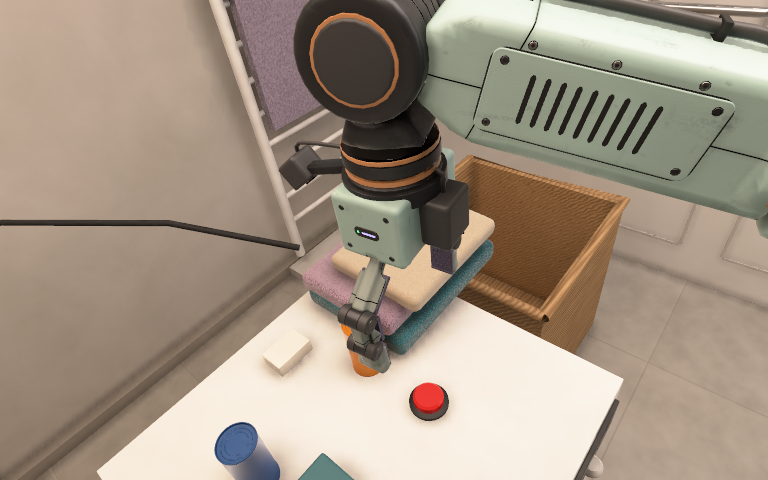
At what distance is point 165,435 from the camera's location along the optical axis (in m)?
0.802

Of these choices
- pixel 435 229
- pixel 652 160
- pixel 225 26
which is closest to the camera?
pixel 652 160

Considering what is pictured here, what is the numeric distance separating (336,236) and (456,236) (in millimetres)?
2159

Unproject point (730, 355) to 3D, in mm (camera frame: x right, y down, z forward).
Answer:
(1284, 428, 1689)

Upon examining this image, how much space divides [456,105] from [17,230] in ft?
5.416

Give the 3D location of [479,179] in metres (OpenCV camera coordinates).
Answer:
(0.377, -0.239, 1.802)

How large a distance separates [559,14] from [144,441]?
2.943 ft

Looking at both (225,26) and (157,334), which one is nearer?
(225,26)

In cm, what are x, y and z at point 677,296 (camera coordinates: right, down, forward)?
(123.6, 23.8, 192.0)

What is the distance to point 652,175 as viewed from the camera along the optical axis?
0.727ft

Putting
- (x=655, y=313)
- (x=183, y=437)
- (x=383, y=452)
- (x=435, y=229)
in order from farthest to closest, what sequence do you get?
(x=655, y=313) → (x=183, y=437) → (x=383, y=452) → (x=435, y=229)

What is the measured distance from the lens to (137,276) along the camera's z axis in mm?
1751

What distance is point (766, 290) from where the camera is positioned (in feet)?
5.850

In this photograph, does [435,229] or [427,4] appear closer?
[427,4]

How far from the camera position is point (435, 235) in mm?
293

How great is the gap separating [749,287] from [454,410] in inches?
67.18

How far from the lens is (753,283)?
5.907 feet

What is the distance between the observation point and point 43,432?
168.4 cm

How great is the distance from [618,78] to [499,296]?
107.1 cm

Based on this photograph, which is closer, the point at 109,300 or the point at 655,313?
the point at 109,300

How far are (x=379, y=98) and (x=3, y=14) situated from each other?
4.916 ft

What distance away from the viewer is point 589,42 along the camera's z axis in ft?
0.634

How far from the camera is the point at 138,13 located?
1445 mm
